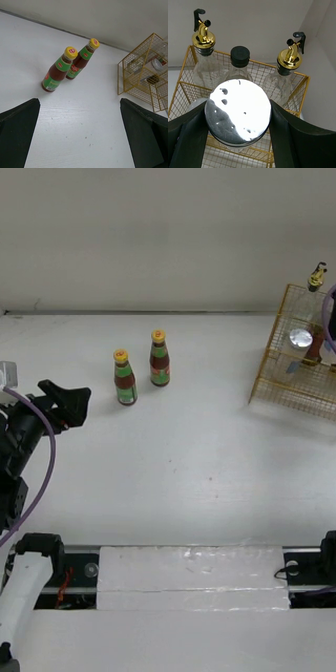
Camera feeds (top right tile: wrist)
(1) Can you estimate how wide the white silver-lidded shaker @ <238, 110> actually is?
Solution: approximately 2.2 inches
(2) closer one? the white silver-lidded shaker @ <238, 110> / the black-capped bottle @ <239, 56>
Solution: the white silver-lidded shaker
